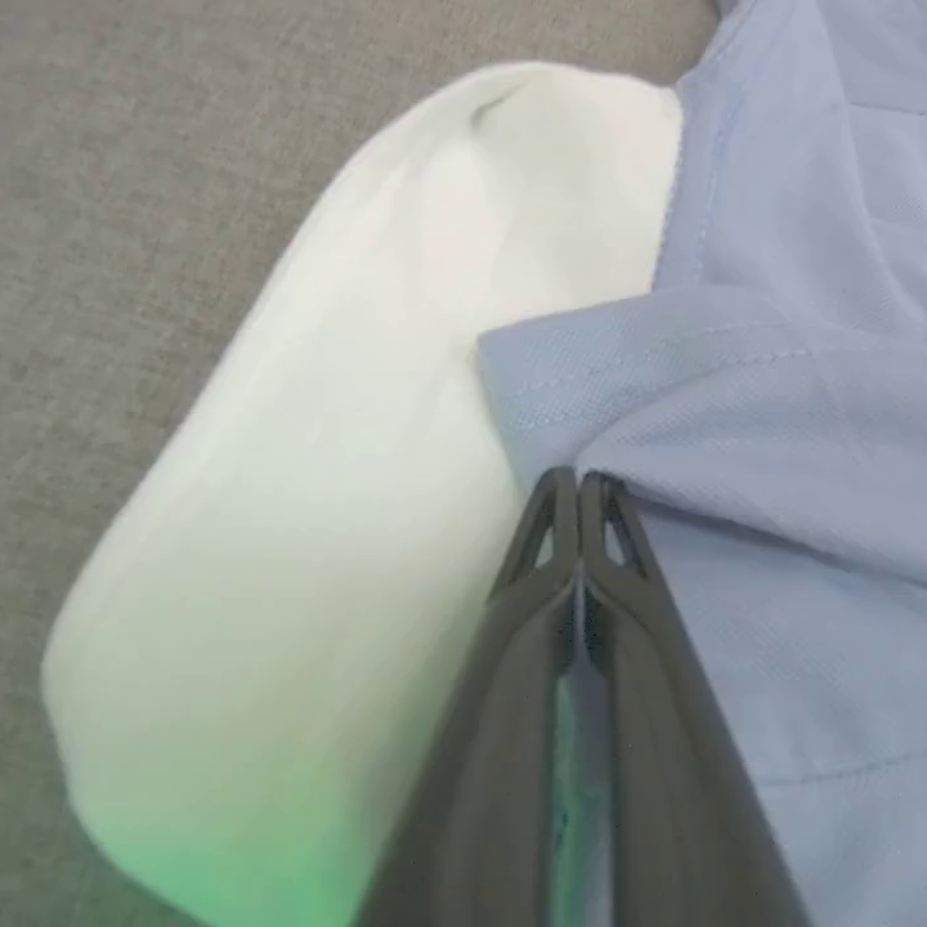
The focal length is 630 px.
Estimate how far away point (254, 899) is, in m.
0.086
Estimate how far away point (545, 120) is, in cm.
13.5
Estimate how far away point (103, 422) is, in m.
0.103
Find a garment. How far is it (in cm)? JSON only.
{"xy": [272, 609], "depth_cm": 10.0}
